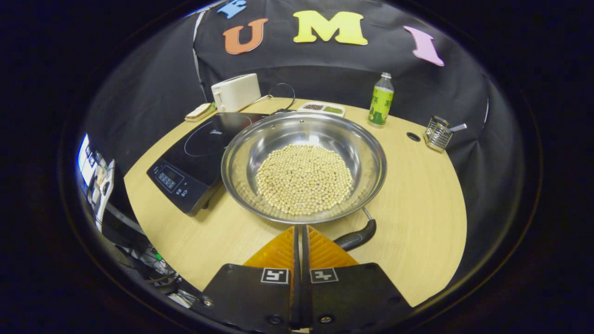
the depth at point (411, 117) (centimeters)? Around 53.7 centimeters
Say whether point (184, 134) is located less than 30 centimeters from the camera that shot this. No
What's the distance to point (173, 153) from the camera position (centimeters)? Around 29.7 centimeters
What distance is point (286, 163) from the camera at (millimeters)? Around 307 millimeters
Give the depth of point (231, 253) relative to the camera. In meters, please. Around 0.192 meters
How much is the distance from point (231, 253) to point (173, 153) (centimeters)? Around 32.6 centimeters
